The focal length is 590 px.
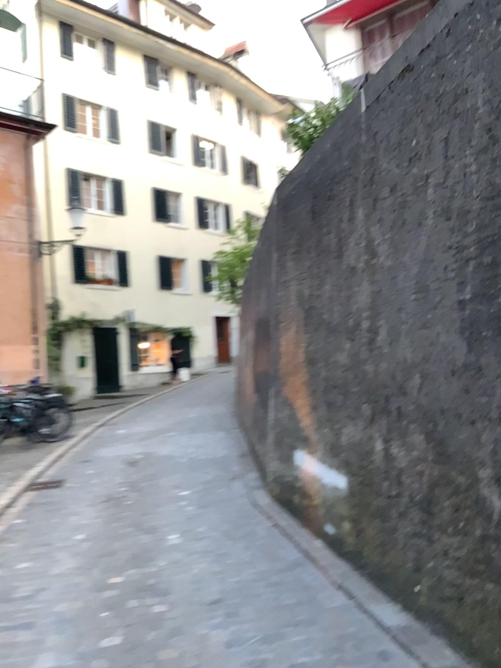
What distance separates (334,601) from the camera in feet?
10.3

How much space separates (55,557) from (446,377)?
9.46 feet

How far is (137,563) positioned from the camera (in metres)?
3.81

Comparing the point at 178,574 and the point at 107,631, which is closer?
the point at 107,631

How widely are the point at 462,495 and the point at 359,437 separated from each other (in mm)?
998

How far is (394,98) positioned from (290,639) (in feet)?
9.27

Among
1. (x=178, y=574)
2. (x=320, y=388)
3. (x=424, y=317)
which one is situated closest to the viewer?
(x=424, y=317)

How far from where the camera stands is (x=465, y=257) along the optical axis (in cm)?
256

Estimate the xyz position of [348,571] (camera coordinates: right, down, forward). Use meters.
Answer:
(0.56, 1.38, 3.41)

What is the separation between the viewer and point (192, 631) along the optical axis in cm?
287

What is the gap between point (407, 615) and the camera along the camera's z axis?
2809mm

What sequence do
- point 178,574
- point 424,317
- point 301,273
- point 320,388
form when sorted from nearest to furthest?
point 424,317
point 178,574
point 320,388
point 301,273

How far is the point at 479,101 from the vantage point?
2.51 meters

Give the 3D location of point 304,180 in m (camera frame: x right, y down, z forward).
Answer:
(0.42, -1.20, 4.59)

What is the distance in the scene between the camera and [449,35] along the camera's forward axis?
2.77 metres

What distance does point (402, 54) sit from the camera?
312 cm

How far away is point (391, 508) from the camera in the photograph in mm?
3000

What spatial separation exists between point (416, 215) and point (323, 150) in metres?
1.52

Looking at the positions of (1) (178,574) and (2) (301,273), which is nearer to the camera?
(1) (178,574)

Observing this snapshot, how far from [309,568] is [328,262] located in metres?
1.96

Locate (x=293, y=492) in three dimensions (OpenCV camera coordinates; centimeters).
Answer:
(32, 120, 446)

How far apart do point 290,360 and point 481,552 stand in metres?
2.46

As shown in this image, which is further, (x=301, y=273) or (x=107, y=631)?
(x=301, y=273)
